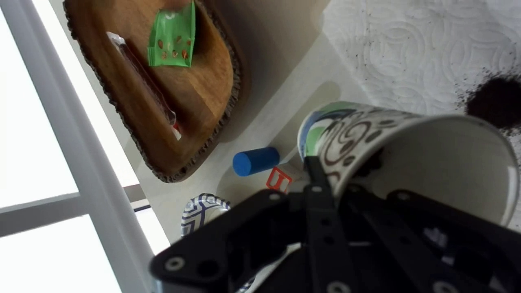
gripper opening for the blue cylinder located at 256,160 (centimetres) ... 2.8
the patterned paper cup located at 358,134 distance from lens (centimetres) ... 13.9
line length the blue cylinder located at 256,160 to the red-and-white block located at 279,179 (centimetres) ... 3.6
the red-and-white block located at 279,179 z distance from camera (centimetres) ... 35.7
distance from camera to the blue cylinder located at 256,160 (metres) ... 0.352
